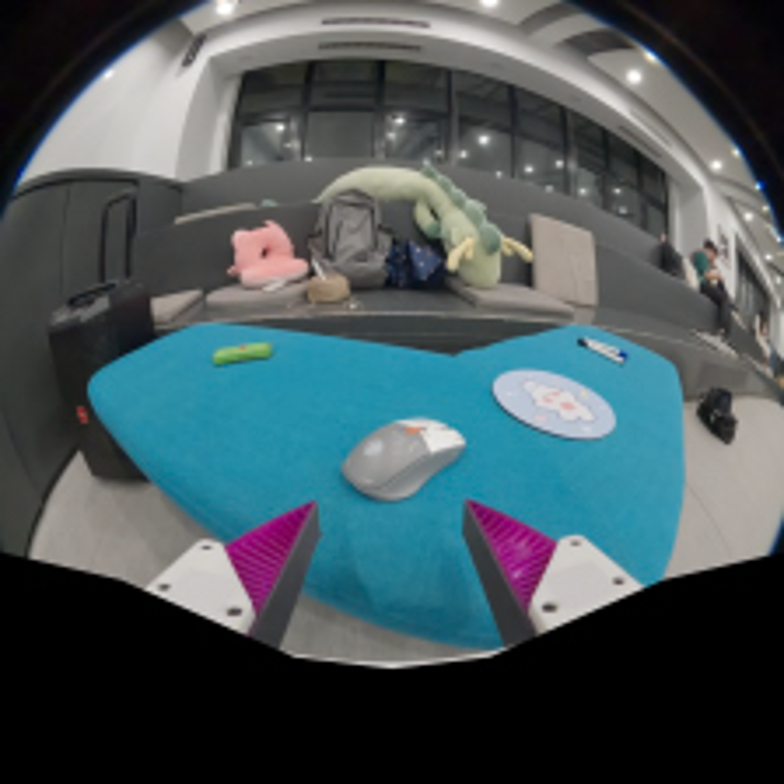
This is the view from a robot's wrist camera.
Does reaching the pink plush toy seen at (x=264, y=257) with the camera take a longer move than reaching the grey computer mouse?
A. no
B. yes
B
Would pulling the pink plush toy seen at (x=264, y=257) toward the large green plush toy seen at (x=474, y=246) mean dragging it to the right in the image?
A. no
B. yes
B
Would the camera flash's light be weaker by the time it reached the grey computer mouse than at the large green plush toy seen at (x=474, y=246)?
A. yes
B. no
B
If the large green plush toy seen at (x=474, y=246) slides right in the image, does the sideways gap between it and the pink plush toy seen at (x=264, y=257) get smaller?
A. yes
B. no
B
